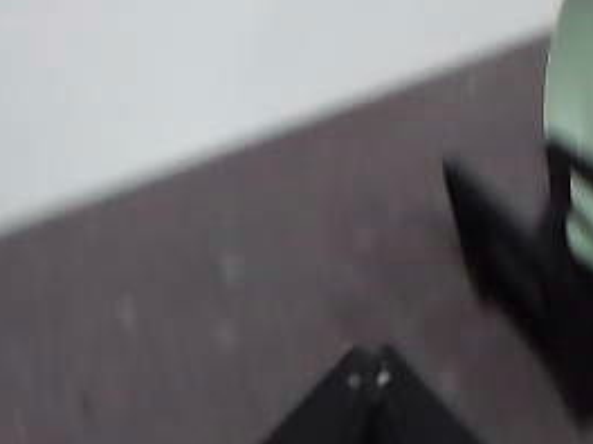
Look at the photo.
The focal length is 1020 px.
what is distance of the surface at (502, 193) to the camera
604 millimetres
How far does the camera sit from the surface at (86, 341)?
593 millimetres
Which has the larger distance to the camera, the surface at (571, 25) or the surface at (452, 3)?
The surface at (452, 3)
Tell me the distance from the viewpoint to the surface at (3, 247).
738 millimetres
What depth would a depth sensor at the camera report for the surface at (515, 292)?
456 millimetres
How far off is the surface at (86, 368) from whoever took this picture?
568 millimetres
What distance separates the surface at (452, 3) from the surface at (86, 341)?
396 millimetres
